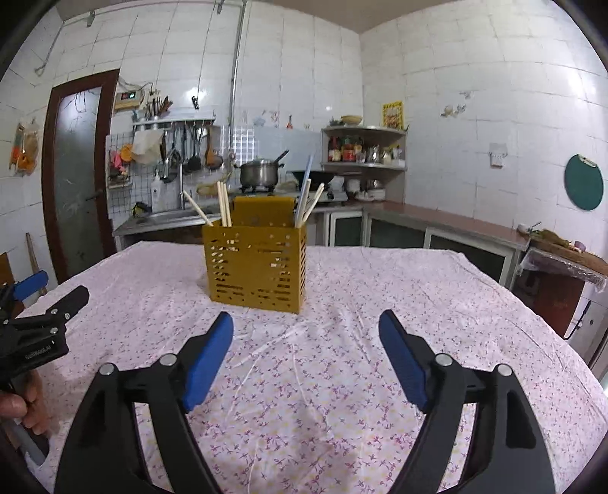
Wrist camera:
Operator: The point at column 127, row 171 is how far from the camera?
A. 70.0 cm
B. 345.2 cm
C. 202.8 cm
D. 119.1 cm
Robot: D
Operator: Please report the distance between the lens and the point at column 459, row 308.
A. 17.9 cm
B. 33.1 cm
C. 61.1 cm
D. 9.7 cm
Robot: B
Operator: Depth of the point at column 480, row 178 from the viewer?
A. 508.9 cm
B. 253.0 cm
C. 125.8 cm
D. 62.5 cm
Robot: C
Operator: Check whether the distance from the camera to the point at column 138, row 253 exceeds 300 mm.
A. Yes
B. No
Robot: A
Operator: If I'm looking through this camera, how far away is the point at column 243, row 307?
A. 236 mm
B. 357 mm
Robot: B
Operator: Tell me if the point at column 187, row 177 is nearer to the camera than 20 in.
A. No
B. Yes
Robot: A
